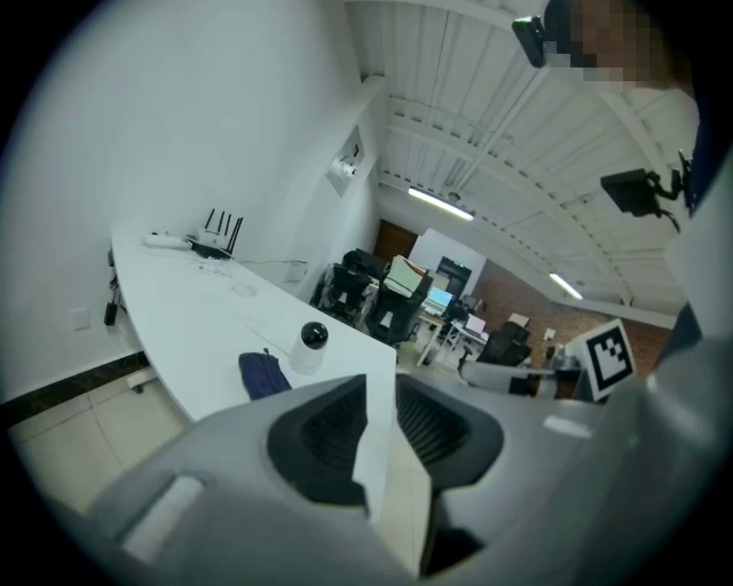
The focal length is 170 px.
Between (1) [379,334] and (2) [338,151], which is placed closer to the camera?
(2) [338,151]

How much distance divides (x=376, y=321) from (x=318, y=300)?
136.0cm

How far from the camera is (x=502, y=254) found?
3.44 meters

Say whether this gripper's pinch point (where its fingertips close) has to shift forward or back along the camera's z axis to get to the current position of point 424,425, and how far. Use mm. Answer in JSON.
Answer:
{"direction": "back", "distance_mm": 36}

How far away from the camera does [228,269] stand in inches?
24.80

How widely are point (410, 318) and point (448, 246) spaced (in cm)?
343.0

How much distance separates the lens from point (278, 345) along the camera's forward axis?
39.1 centimetres

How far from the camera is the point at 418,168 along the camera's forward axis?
2569 millimetres

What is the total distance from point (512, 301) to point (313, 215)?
18.815 feet

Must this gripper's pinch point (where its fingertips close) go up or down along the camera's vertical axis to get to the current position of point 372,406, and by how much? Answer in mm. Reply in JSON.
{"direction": "down", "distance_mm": 201}

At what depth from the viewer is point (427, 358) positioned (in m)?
2.43

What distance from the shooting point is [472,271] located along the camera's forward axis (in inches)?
171.12

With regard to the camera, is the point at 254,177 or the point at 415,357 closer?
the point at 254,177

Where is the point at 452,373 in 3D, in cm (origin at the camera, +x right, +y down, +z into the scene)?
(123.9, 132.0, 242.4)

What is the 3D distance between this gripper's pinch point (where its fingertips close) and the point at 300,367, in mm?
300

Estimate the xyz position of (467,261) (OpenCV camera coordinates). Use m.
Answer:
(2.551, -0.782, 4.337)

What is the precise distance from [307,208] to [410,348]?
2446 mm

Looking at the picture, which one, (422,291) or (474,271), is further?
(474,271)

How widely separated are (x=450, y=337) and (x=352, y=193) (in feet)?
8.68

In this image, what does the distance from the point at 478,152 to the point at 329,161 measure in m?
1.73

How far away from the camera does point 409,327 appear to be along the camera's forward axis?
1.80 m

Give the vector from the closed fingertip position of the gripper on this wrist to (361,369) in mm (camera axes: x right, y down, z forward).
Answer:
(-44, 170, 349)

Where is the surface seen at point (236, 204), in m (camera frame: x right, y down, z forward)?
(-0.850, -0.532, 0.834)

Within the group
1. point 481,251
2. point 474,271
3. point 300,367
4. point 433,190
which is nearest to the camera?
point 300,367

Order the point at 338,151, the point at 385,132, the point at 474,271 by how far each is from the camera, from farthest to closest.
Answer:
the point at 474,271 > the point at 385,132 > the point at 338,151

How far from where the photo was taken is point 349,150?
4.398 ft

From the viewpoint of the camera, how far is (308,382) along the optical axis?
0.32 metres
